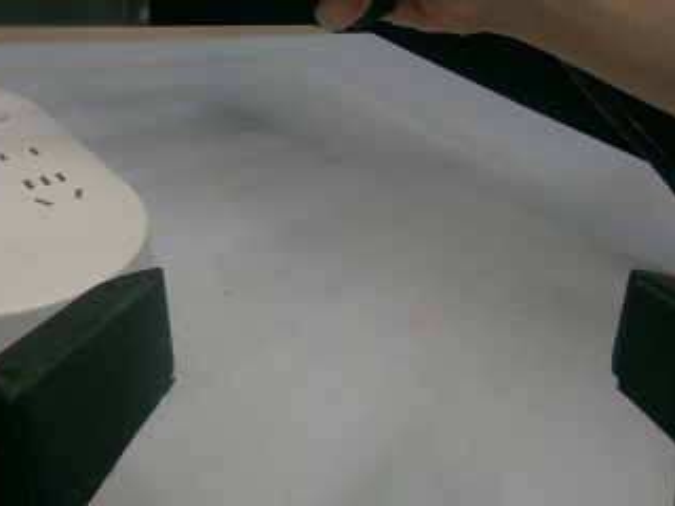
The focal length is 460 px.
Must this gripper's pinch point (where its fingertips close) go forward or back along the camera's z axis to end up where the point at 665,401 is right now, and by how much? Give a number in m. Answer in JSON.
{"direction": "back", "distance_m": 0.040}

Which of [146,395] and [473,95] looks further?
[473,95]

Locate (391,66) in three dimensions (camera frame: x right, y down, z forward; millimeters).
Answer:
(66, -229, 559)

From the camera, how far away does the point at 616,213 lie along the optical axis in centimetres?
39.1

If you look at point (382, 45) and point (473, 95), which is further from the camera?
point (382, 45)

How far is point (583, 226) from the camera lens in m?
0.357

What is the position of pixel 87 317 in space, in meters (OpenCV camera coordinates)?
(-0.037, 0.010, 0.069)

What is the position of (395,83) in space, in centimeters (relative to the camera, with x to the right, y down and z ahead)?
(6.6, -19.2, 51.7)

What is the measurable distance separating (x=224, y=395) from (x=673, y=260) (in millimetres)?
358

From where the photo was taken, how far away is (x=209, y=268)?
225mm

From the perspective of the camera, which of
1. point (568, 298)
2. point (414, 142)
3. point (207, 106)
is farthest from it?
point (414, 142)

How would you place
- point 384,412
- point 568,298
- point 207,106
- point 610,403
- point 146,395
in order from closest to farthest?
point 146,395, point 384,412, point 610,403, point 568,298, point 207,106

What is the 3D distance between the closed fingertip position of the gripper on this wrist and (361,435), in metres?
0.088

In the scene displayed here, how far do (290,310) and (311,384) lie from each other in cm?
4.1

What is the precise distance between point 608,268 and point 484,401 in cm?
18.0

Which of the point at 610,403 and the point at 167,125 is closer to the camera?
the point at 610,403

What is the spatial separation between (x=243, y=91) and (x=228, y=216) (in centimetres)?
18.3

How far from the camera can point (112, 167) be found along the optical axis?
26.9cm

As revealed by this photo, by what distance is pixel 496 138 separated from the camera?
464mm

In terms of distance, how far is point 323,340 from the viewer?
207 mm

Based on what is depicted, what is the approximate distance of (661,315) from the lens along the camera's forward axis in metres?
0.071

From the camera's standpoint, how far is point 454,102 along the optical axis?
0.516 metres

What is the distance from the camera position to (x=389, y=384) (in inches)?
7.76

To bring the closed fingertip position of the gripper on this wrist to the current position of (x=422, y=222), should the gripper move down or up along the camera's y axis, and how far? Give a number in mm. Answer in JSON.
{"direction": "up", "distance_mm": 28}

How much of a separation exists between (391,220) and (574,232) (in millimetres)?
155

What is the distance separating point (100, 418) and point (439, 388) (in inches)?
6.30

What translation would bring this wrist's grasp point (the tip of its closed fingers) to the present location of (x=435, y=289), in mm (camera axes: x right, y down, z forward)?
(42, 13, 141)
